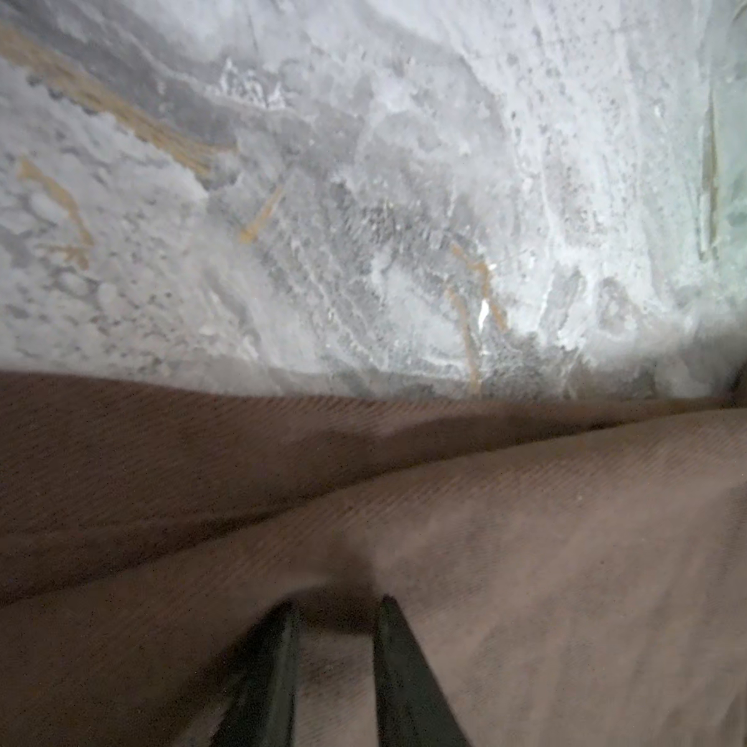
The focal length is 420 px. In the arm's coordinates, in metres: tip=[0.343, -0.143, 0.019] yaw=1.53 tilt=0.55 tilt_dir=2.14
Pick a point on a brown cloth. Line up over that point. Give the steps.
Brown cloth: at (25, 548)
Spot straight below the gripper: (323, 618)
Offset right in the picture ~ -0.054 m
Offset up in the picture ~ 0.028 m
Picture right, in the arm's axes = (cos(yaw), sin(yaw)) = (cos(1.53), sin(1.53)) = (0.041, 0.999)
Picture up, in the arm's axes = (-sin(yaw), cos(yaw)) = (-0.999, 0.041)
Move = offset right * picture right + offset up * picture up = -0.054 * (0.041, 0.999) + 0.028 * (-0.999, 0.041) = (-0.030, -0.053) m
New position = tip + move = (0.343, -0.143) + (-0.030, -0.053) = (0.313, -0.196) m
Distance to move = sqrt((-0.030)**2 + (-0.053)**2) = 0.061 m
Lined up already (within 0.02 m)? 0.061 >= 0.02, so no
